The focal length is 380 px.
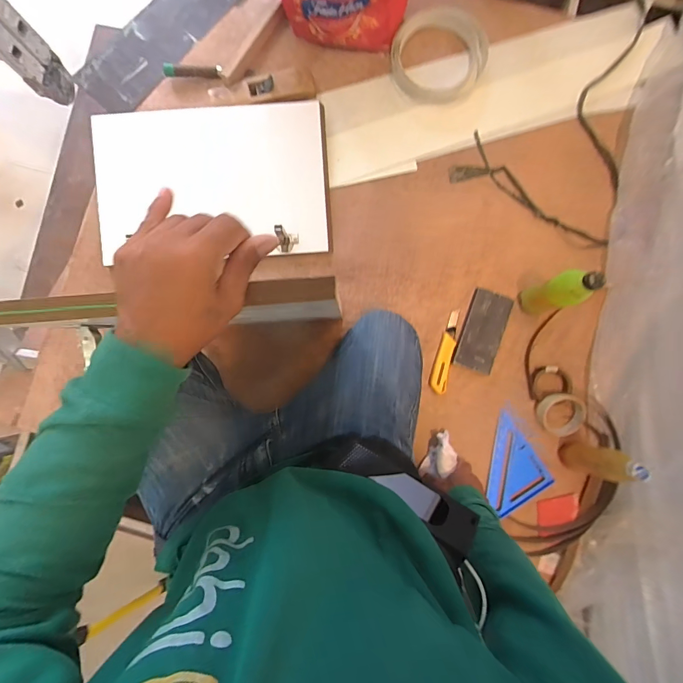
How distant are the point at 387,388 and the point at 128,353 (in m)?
0.393

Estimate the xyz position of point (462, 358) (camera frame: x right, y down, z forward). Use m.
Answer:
(0.257, 0.035, 0.800)

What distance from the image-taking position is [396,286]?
83.8 cm

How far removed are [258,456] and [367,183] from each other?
63.7 cm

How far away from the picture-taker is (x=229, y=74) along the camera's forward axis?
0.826m

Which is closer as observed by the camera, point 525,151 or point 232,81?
point 232,81

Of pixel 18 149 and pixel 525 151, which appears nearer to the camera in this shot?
pixel 525 151

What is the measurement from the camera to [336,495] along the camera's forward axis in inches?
16.34

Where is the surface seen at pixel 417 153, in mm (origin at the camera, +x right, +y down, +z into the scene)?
(170, -421, 845)

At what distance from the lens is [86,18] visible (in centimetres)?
132.4

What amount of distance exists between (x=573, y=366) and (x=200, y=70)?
1050 mm

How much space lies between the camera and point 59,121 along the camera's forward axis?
4.069 feet

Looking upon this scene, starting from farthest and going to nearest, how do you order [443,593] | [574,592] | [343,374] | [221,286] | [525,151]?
[525,151], [574,592], [343,374], [443,593], [221,286]

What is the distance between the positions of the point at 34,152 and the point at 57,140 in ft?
0.270

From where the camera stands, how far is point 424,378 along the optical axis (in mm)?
821

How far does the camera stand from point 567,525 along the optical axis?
0.744m

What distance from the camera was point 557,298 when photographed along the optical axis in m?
0.713

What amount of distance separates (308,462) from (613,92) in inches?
38.96

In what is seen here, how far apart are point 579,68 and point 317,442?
37.77 inches

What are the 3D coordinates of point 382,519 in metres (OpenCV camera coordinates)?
(0.044, 0.194, 0.412)

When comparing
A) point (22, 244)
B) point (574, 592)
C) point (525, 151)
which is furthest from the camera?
point (22, 244)

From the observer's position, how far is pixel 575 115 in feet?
2.674

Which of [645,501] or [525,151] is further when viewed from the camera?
[525,151]
